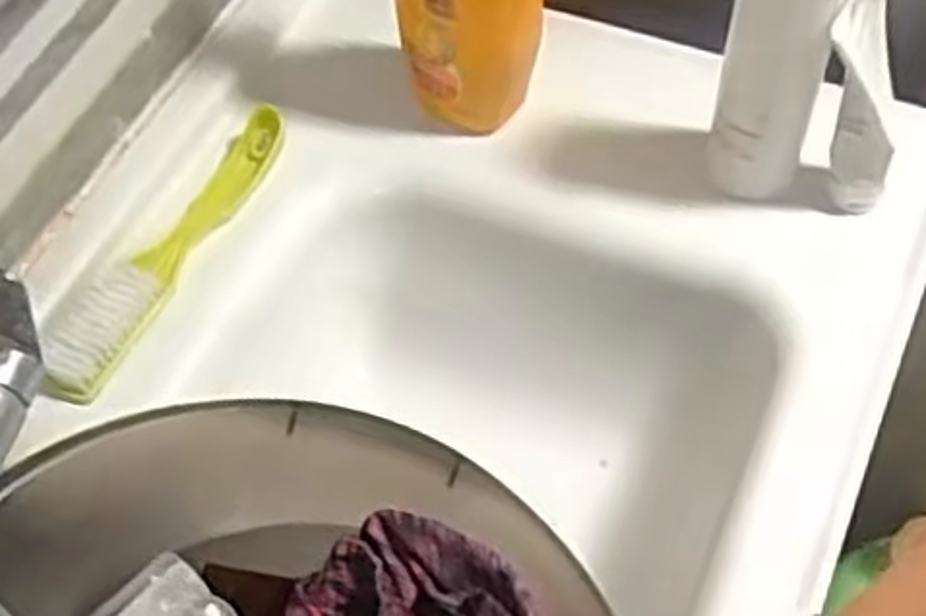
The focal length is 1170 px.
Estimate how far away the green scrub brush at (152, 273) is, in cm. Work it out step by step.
Edge pixels: (264, 107), (45, 393)
Physical size parallel to the image plane ≈ 22.6 cm
Apparent size = √((264 - 45)² + (393 - 107)²) = 360 px
Depth = focal length · physical size / apparent size = 1170 · 22.6 / 360 = 73.5 cm
